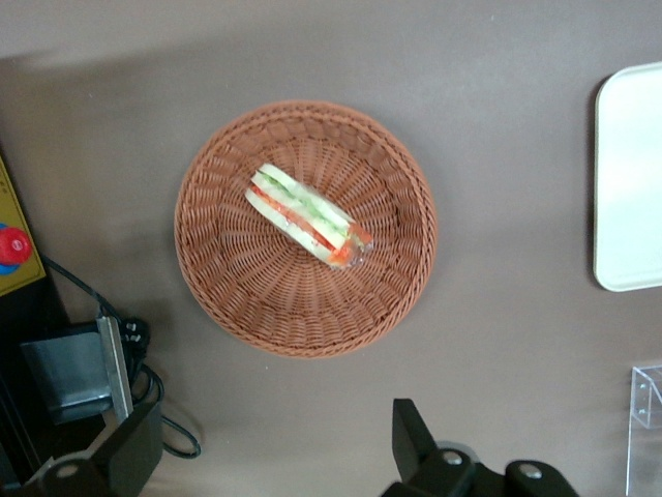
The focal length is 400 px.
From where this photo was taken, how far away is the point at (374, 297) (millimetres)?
Approx. 500 millimetres
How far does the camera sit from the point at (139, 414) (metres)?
Approx. 0.134 metres
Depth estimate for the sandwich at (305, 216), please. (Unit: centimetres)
Approx. 40.4 centimetres
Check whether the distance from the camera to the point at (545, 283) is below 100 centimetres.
Yes
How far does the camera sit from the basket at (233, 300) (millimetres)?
Approx. 493 millimetres
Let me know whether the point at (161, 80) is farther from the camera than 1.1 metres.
No
